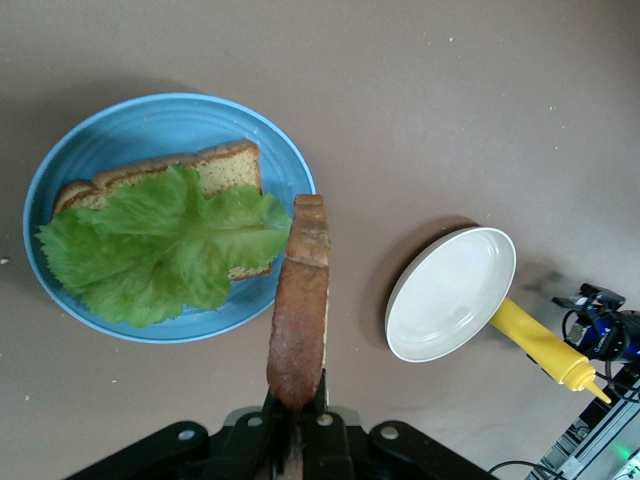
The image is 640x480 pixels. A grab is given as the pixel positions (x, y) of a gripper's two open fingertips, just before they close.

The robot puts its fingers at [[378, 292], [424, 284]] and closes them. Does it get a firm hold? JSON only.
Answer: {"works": true}

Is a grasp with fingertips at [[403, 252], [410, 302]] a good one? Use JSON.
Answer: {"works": false, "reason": "off_balance"}

